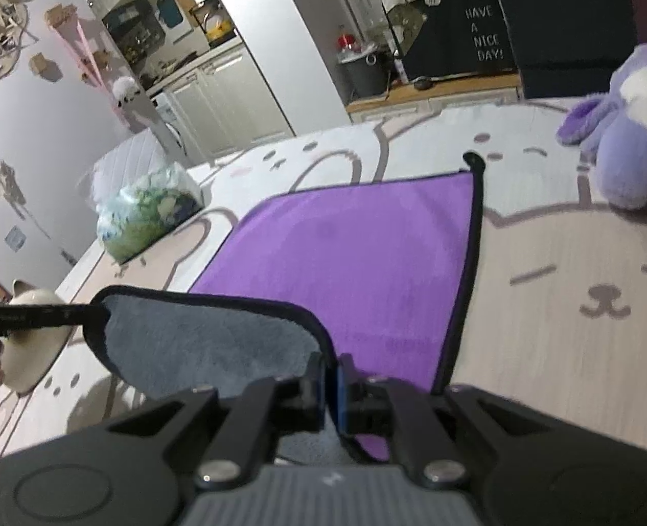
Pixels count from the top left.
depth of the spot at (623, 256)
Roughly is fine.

21 cm

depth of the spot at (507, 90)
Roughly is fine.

160 cm

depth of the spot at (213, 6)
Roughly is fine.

206 cm

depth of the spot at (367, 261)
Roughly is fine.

31 cm

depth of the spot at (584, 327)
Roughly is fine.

19 cm

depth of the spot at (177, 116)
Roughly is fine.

264 cm

